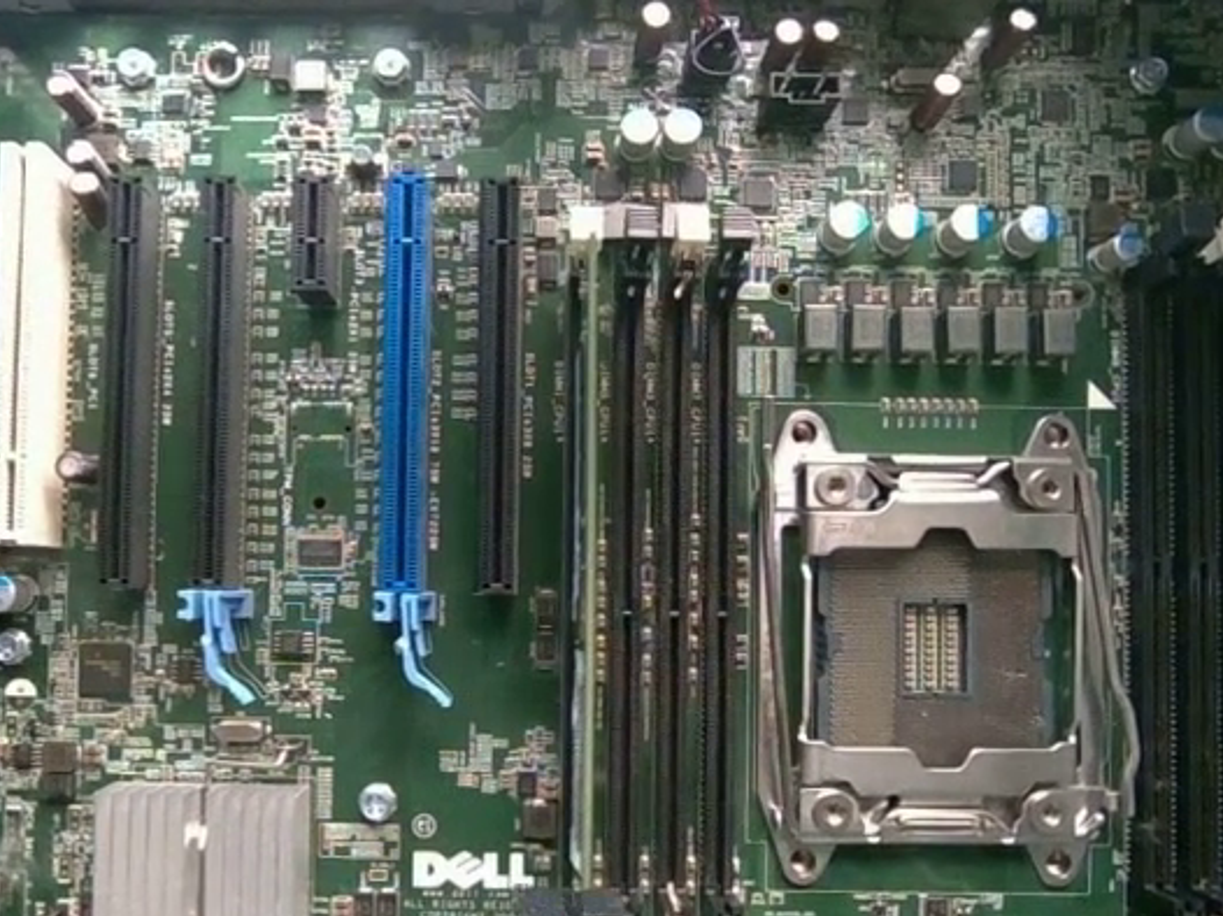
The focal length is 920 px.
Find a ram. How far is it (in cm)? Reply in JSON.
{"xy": [587, 561], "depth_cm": 19.9}
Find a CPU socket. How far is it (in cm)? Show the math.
Position in the image: (940, 638)
Edge pixels: (938, 456), (938, 842)
Span in pixels = 842 - 456 = 386 px
Physical span ≈ 8.4 cm
Depth = focal length · physical span / span in pixels = 920 · 8.4 / 386 = 20.0 cm
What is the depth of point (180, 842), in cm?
19.3
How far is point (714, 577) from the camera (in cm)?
20.1
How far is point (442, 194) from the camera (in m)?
0.207
